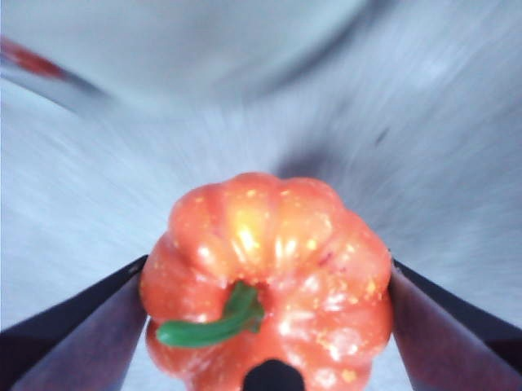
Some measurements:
Q1. Straight-line distance, gripper fingertips to the pumpkin @ (269, 285), in inches?
A1. 1.4 inches

